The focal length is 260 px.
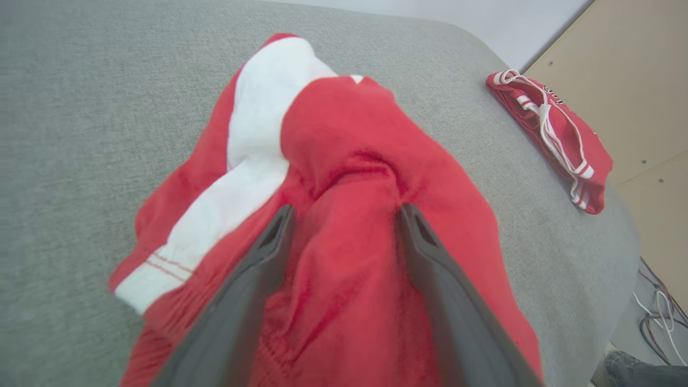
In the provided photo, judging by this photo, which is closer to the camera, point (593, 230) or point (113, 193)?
point (113, 193)

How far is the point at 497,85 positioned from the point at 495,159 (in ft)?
0.402

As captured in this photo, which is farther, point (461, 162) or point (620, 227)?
point (620, 227)

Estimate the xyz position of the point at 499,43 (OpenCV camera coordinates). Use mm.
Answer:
(497, -524, 815)

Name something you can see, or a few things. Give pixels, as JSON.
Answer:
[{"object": "cloth", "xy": [349, 134]}]

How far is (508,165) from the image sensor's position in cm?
26.3

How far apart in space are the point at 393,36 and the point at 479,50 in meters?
0.195

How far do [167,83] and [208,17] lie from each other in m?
0.114

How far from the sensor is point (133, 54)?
0.171 meters

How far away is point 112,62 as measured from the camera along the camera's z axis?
16.2 centimetres

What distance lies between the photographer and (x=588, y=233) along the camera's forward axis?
276 mm

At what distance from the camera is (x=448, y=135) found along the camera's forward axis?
24.5 centimetres

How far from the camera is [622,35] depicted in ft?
2.329

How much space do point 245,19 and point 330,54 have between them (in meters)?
0.092

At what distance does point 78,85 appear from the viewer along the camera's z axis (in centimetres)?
14.2

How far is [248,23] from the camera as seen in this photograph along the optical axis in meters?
0.244

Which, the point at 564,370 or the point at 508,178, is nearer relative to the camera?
the point at 564,370

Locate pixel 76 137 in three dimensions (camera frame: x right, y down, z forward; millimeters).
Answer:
(-139, -35, 127)
